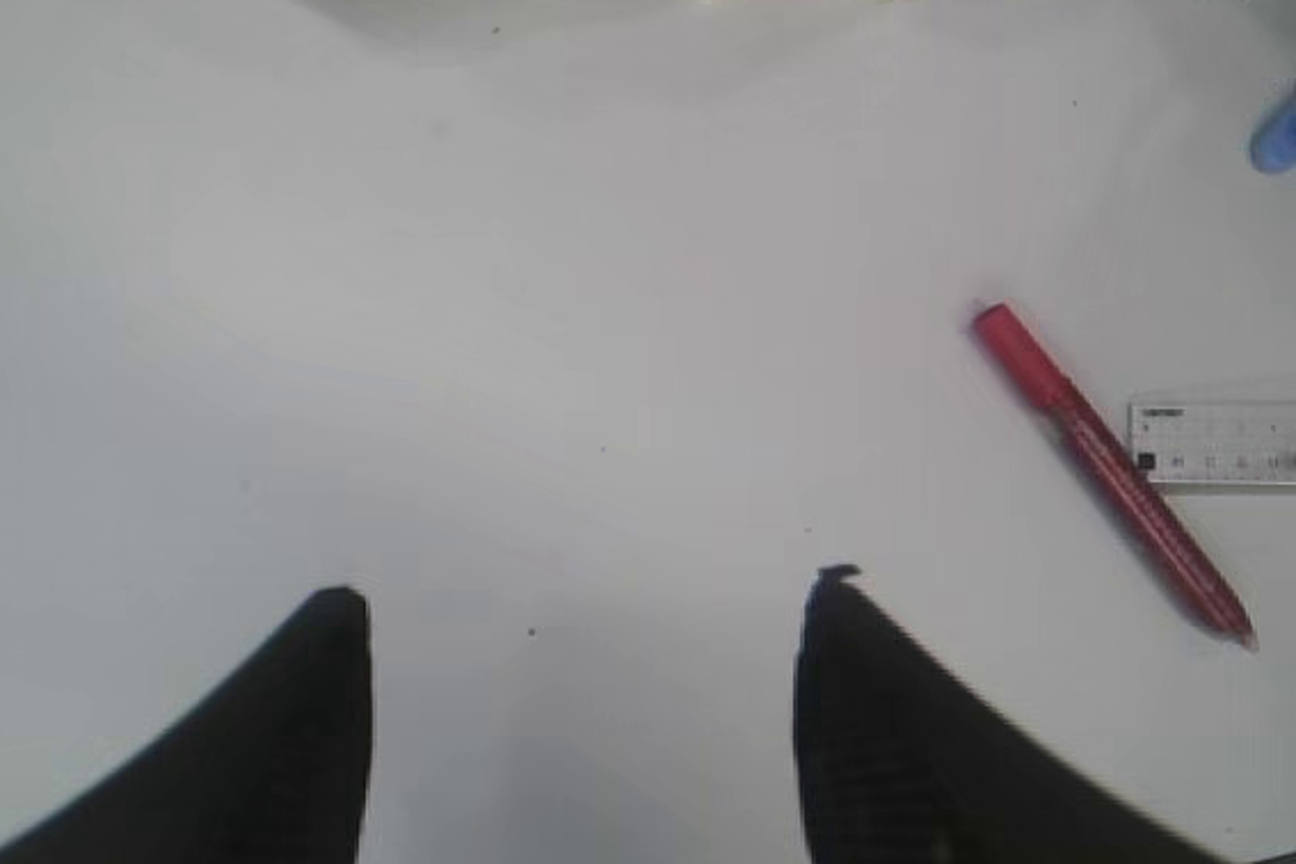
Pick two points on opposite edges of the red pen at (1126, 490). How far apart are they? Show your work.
Physical size: about 13.3 cm
Edges: (988, 311), (1246, 646)
Size in the image = sqrt((1246 - 988)^2 + (646 - 311)^2) = 423 px
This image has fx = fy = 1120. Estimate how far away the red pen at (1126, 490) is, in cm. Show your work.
Depth = focal length * physical size / size in the image = 1120 * 13.3 / 423 = 35.2 cm
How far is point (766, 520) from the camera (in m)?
0.332
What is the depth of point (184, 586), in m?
0.309
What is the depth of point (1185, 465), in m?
0.351
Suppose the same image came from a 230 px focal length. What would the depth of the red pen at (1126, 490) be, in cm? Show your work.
Depth = focal length * physical size / size in the image = 230 * 13.3 / 423 = 7.2 cm
